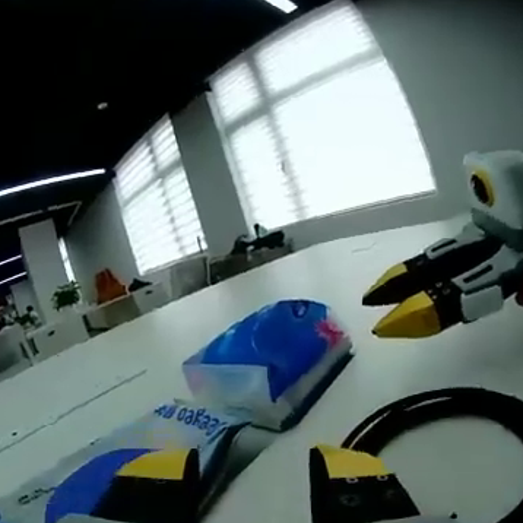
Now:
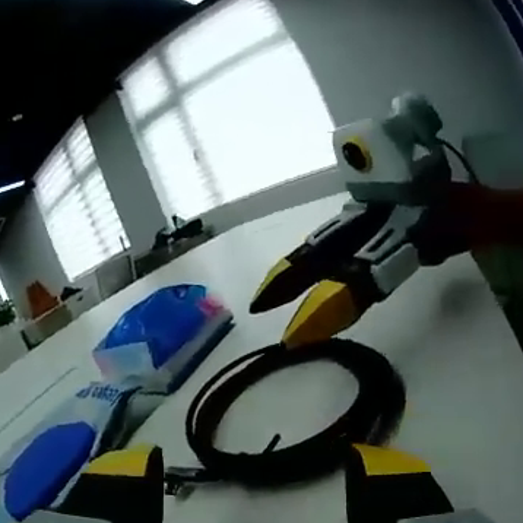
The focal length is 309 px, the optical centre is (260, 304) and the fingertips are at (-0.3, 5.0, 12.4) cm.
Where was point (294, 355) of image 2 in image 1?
[439, 408]
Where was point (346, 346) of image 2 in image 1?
[507, 404]
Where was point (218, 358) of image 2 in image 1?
[339, 395]
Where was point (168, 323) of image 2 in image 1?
[286, 346]
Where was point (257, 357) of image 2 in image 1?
[398, 403]
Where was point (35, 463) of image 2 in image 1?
[91, 490]
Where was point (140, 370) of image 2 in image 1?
[252, 401]
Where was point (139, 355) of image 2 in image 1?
[251, 381]
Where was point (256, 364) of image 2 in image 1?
[396, 414]
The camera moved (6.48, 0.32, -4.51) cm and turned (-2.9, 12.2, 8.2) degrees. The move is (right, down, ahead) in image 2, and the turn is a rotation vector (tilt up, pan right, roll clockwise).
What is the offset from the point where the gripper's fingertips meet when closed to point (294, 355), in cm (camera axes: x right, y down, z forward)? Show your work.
Match in image 1: (439, 408)
Lens distortion: too large to triangulate
Depth ≈ 24.3 cm
Right of the camera = (x - centre x) * depth / focal length = (294 - 260) * 24.3 / 309 = 2.7 cm
Down from the camera = (y - centre y) * depth / focal length = (355 - 304) * 24.3 / 309 = 4.0 cm
Offset = (right, down, depth) - fingertips = (2.7, 4.0, 24.3) - (-0.3, 5.0, 12.4) = (3.0, -1.0, 11.9) cm
Between the fingers? no
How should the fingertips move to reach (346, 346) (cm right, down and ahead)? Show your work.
Match in image 1: (507, 404)
Lens distortion: too large to triangulate
Depth ≈ 21.3 cm
Right of the camera ≈ 6.1 cm
Down from the camera ≈ 3.1 cm
Offset = (right, down, depth) - fingertips = (6.1, 3.1, 21.3) - (-0.3, 5.0, 12.4) = (6.4, -1.9, 8.9) cm
Between the fingers? no
